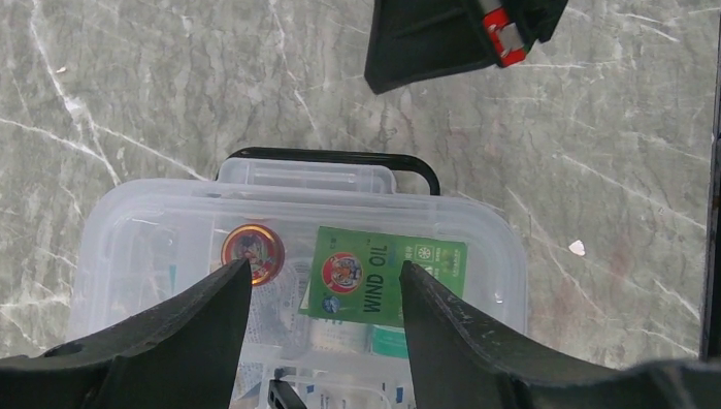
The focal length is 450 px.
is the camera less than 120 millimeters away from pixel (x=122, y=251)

Nope.

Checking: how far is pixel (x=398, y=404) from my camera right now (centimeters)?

About 16.0 centimeters.

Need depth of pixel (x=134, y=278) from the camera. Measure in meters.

About 0.164 meters.

